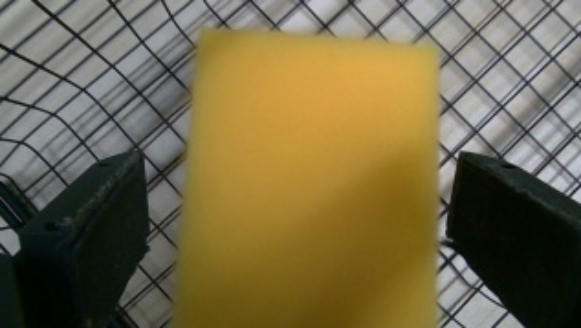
Query: Is distance camera to the point at 162,28 smaller than 6 centimetres?
[a] No [b] Yes
Result: a
Query: Which one's nearer, the point at 437,17 or the point at 308,305?
[a] the point at 437,17 [b] the point at 308,305
Result: b
Query: distance from camera to the point at 484,15?
[a] 28.4 centimetres [b] 54.6 centimetres [c] 104.8 centimetres [d] 14.8 centimetres
Result: d
